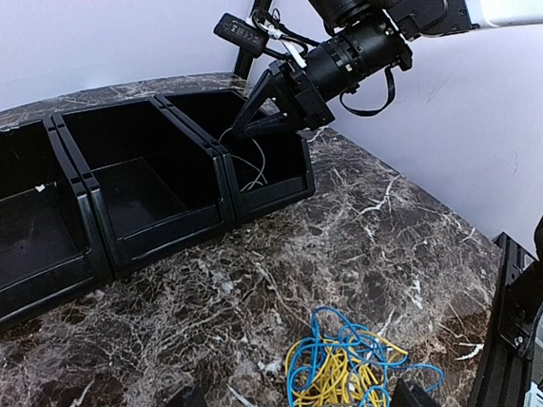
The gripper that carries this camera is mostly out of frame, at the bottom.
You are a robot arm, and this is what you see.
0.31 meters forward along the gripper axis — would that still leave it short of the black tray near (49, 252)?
no

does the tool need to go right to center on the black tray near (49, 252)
no

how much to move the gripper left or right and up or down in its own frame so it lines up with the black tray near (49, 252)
left 0.215 meters / down 0.025 meters

